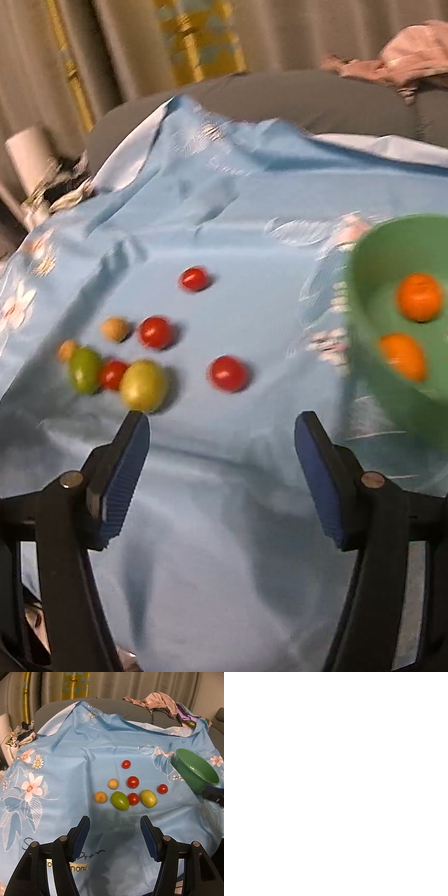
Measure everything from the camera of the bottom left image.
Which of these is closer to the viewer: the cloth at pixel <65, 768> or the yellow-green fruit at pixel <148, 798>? the yellow-green fruit
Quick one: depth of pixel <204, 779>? 0.213 meters
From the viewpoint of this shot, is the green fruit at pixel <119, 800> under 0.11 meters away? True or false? false
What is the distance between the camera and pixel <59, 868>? 0.042 meters
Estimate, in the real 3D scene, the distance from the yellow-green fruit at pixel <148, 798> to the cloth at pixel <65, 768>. 0.233 meters
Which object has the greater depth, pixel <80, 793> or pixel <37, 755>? pixel <37, 755>
